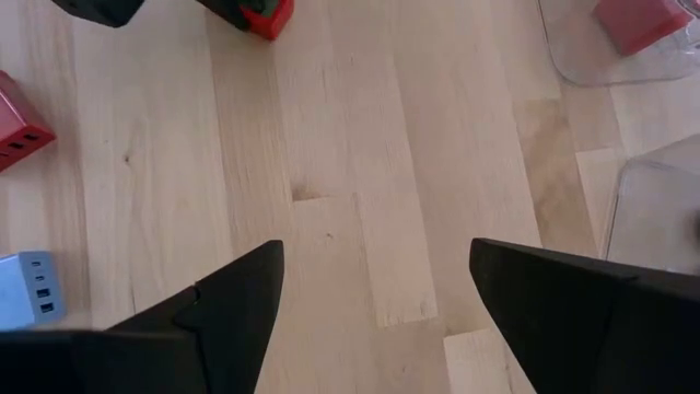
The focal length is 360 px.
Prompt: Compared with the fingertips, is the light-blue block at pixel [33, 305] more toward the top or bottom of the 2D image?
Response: The light-blue block at pixel [33, 305] is nearer the bottom of the 2D image than the fingertips.

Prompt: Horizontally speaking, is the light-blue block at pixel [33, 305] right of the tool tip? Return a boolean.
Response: false

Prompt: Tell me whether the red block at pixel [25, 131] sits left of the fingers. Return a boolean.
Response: true

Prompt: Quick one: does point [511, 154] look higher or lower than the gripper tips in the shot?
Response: Point [511, 154] is higher in the shot.

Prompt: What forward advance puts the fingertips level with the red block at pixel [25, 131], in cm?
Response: 12.8cm ahead.

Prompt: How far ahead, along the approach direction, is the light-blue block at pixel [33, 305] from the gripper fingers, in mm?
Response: Approximately 77mm.

